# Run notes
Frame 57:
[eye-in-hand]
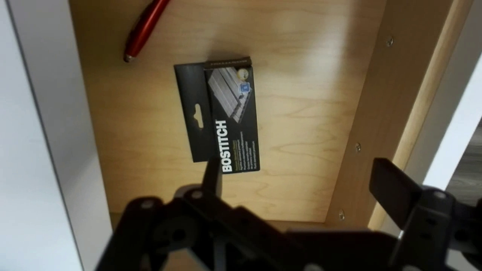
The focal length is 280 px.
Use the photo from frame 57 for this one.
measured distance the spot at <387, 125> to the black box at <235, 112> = 0.131 m
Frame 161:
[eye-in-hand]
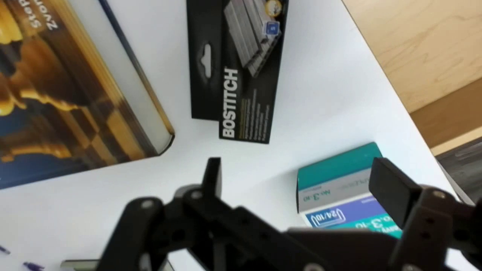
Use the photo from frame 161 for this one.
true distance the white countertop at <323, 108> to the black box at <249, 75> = 0.069 m
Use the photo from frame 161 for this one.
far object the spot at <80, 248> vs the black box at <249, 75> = The spot at <80, 248>
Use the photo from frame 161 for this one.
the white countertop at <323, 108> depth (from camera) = 0.230 m
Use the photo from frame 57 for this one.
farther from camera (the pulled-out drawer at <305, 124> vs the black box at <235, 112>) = The pulled-out drawer
